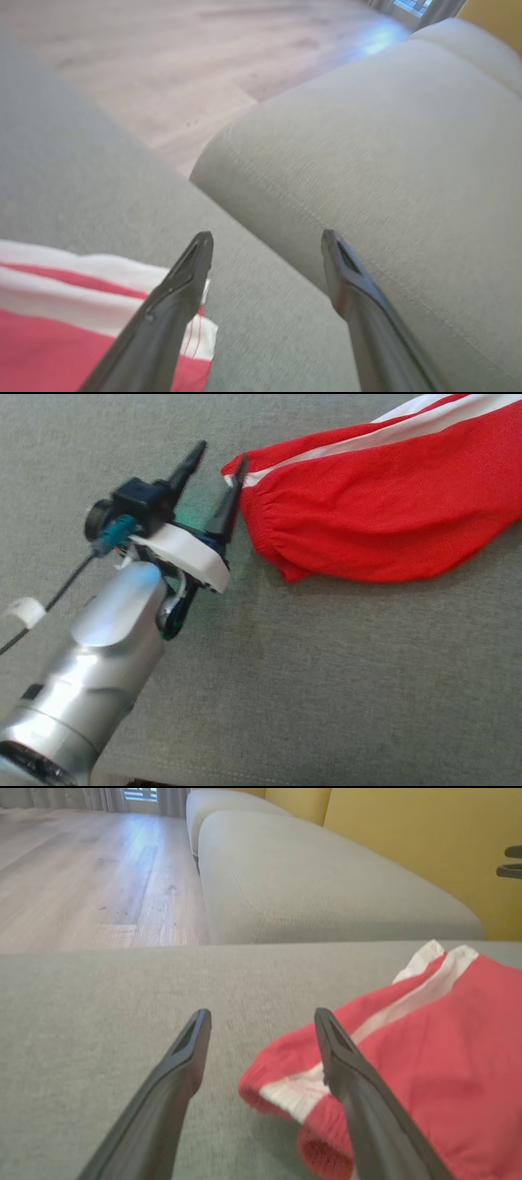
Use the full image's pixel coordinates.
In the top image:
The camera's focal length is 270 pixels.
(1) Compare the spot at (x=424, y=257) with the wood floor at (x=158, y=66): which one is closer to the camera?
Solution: the spot at (x=424, y=257)
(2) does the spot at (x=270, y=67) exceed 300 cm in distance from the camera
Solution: no
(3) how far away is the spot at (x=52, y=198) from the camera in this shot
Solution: 208 mm
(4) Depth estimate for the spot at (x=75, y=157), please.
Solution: 248 mm
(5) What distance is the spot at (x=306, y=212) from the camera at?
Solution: 334 mm
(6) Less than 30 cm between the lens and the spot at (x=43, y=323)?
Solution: yes
